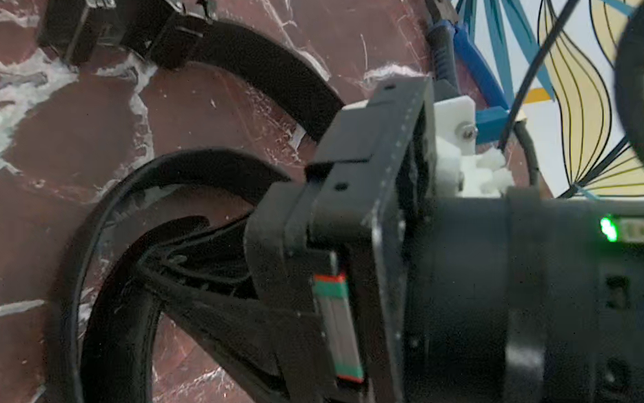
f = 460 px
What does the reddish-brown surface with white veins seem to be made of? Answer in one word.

Marble

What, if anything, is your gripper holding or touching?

Can't tell; its fingertips aren't clearly visible

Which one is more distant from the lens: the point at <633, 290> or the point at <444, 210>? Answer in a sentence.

Measured from the camera, the farther of the point at <633, 290> and the point at <444, 210> is the point at <444, 210>.

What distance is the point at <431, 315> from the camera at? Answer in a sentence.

The point at <431, 315> sits 105 millimeters from the camera.

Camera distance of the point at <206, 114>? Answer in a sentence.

The picture puts the point at <206, 114> at a depth of 264 millimeters.

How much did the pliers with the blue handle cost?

I can't tell the price of the pliers from this photo.

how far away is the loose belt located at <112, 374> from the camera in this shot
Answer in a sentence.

The z-distance from the camera to the loose belt located at <112, 374> is 160 millimeters.

